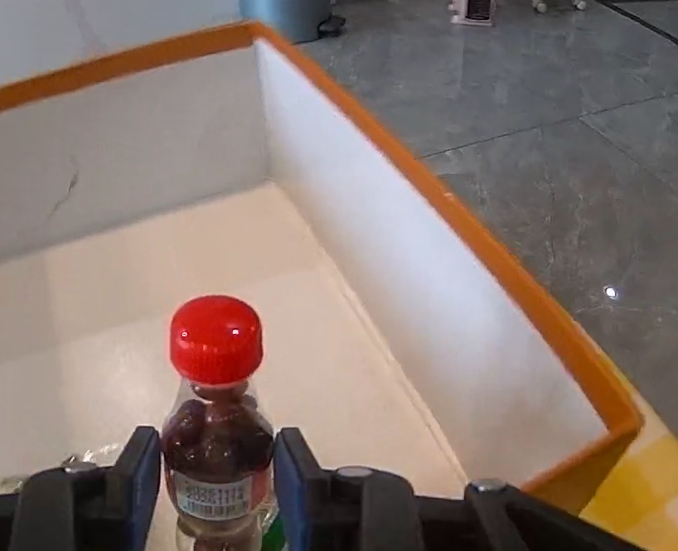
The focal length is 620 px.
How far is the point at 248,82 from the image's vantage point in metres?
0.339

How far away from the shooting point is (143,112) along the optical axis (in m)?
0.321

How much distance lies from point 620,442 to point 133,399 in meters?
0.213

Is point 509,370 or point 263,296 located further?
point 263,296

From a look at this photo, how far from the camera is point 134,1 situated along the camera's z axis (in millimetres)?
1426

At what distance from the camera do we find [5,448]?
24.8 centimetres

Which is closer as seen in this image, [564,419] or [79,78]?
[564,419]

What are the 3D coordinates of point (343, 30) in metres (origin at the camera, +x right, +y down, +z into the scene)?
(0.030, -0.639, 1.548)

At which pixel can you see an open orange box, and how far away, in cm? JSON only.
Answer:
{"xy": [353, 193], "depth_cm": 27.4}

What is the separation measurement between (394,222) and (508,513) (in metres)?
0.168

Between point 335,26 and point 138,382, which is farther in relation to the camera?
point 335,26

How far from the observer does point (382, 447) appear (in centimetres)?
25.9

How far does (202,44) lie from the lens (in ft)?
1.035

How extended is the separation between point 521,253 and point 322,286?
67.1 centimetres

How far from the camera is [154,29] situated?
1500mm

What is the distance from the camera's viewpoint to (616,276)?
89.7cm

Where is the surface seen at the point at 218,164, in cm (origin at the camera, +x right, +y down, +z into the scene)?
(-7.1, -6.7, 36.4)

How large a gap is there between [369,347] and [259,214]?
118 millimetres
